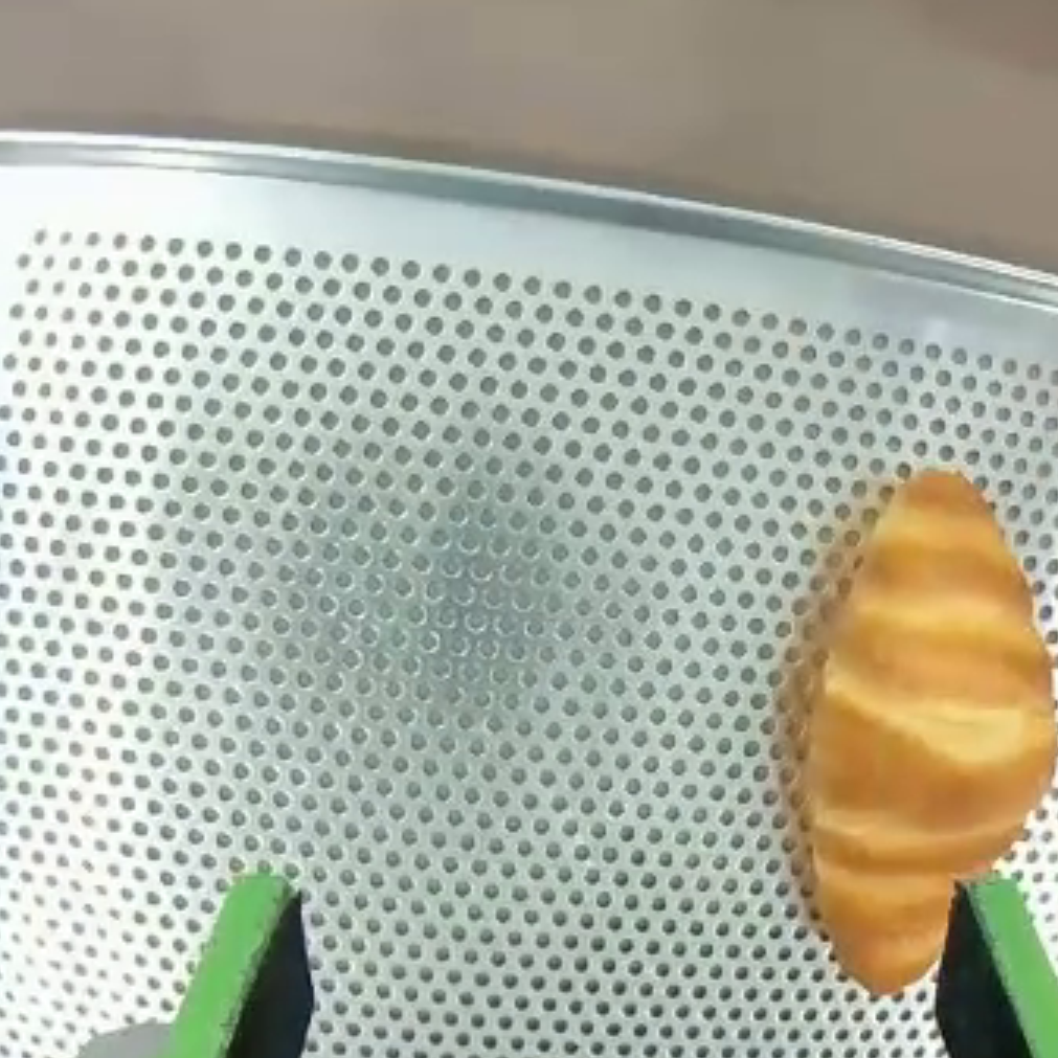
Right or left: which direction should I push the golden croissant to widen its gap from the photo's centre line?
Answer:
right
Does a leftward nudge carry the golden croissant toward the centre or away from the centre of the image?
Answer:
toward the centre
